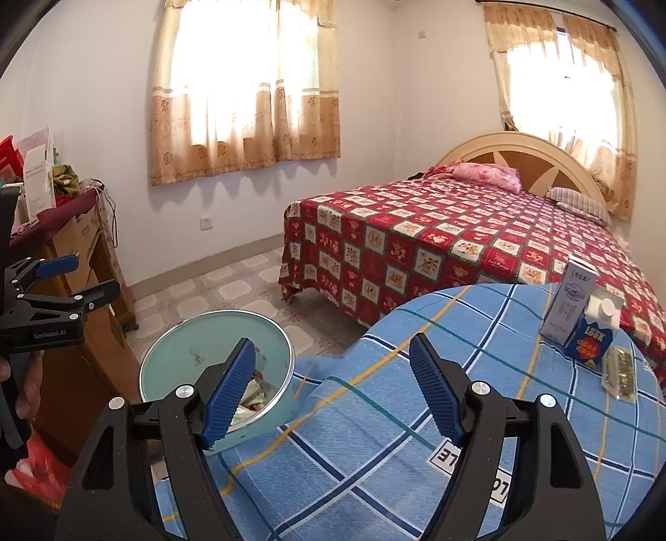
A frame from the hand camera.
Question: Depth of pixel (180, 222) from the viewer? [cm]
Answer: 148.3 cm.

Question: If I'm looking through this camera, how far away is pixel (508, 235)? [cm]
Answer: 67.7 cm.

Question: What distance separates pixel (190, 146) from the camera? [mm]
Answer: 1273 mm.

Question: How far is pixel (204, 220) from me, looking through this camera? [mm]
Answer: 1600 mm.

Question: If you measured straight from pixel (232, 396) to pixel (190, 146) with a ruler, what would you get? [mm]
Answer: 1665 mm.

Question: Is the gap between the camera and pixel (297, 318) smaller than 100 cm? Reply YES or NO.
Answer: NO.

